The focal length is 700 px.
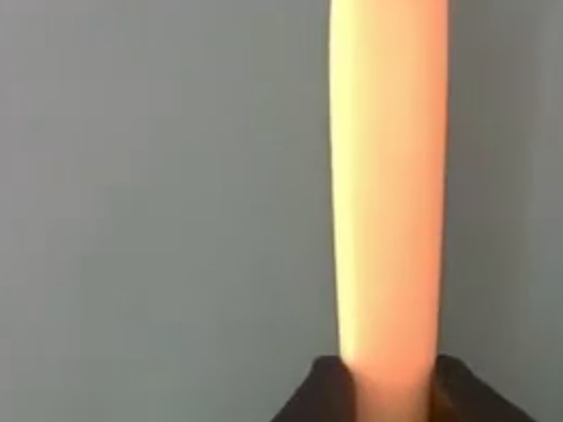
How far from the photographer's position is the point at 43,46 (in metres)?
0.136

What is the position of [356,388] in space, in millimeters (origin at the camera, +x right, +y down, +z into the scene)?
(11, 25, 97)

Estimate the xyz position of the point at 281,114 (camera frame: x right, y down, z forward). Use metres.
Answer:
(0.000, -0.017, 0.126)

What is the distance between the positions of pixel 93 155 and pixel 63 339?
0.110 ft

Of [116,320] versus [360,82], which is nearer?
[360,82]

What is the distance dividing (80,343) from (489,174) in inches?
2.99

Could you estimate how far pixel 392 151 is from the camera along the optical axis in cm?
9.6

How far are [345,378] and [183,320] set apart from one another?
35 millimetres

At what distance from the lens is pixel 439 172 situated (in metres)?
0.099

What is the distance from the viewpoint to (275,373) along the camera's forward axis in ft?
0.373

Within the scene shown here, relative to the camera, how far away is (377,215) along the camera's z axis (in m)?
0.097

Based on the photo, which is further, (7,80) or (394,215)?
(7,80)

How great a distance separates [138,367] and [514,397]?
0.206ft

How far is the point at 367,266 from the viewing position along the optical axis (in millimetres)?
97

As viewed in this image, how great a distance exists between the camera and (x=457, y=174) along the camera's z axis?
11.8 centimetres

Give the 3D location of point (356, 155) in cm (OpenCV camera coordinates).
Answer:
(1.1, -0.8, 9.8)

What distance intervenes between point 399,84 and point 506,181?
0.033 metres

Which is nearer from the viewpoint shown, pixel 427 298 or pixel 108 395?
pixel 427 298

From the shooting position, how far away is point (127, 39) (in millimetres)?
134

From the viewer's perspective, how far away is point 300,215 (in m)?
0.120
